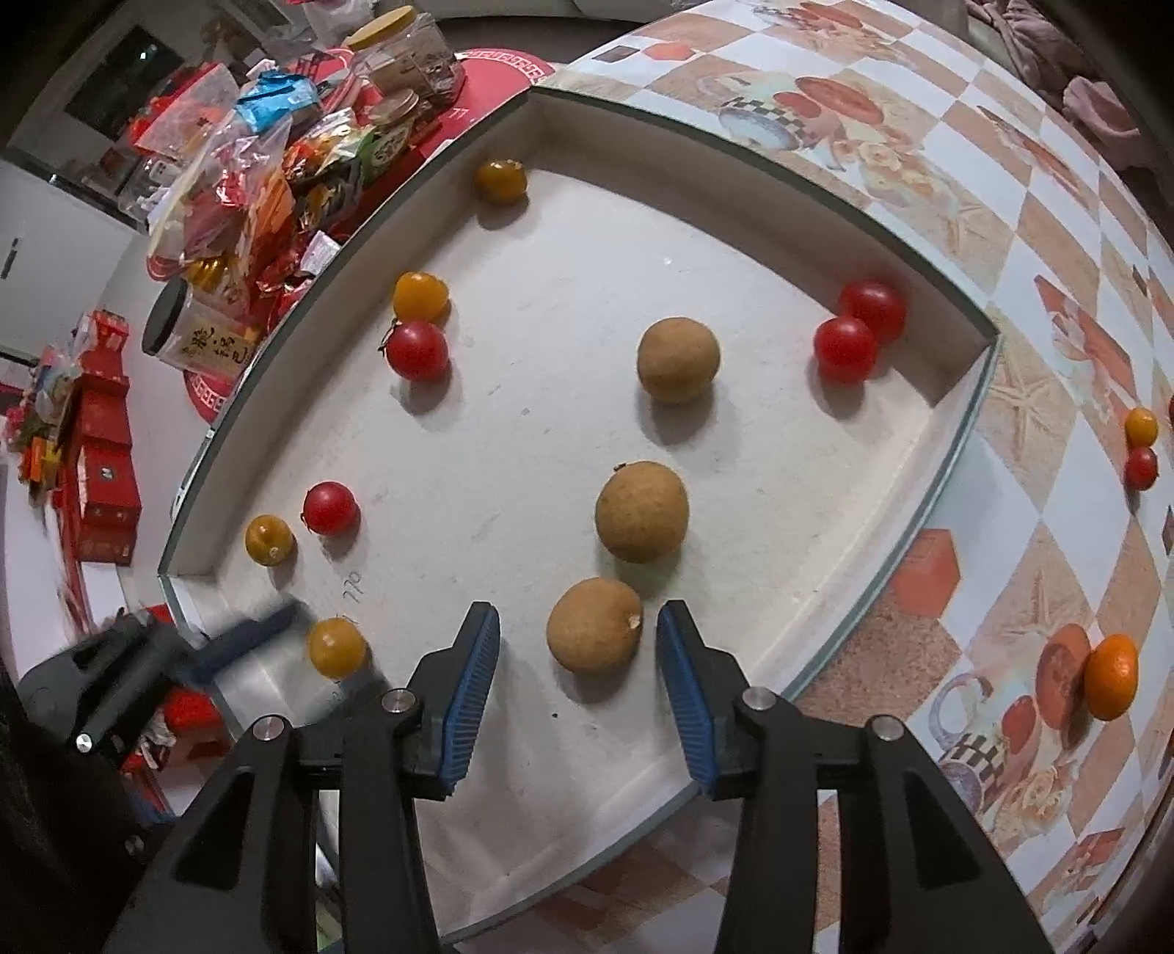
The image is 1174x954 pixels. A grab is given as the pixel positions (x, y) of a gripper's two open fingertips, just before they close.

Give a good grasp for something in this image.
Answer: [[332, 564], [348, 456]]

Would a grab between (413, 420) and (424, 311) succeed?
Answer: No

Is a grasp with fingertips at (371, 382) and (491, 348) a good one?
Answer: Yes

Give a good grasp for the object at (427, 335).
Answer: [[376, 373], [484, 344]]

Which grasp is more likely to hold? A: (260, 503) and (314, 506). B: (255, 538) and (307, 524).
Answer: B

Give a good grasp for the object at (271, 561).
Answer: [[264, 578], [285, 495]]

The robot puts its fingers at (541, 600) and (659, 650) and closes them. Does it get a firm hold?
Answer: Yes

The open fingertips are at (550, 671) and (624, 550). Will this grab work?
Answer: No

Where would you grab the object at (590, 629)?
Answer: [[548, 561], [652, 680]]

